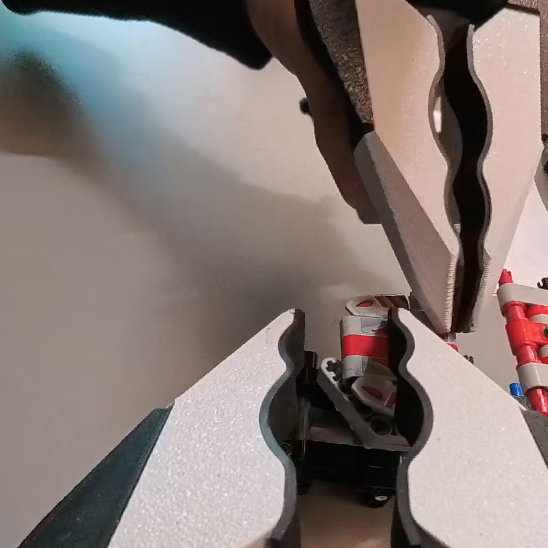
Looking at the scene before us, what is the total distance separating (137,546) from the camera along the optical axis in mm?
66

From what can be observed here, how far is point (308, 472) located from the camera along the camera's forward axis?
166 mm

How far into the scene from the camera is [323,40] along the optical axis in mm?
147

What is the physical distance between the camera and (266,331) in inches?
4.69

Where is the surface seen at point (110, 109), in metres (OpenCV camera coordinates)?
(-0.087, -0.088, 0.312)

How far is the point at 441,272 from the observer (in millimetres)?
142

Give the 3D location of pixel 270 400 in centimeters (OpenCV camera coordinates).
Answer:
(0.0, 2.6, 9.4)

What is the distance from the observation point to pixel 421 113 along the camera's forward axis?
0.146 m

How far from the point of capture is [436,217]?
0.141 meters

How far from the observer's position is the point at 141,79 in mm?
340

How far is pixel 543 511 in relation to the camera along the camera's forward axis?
62 mm
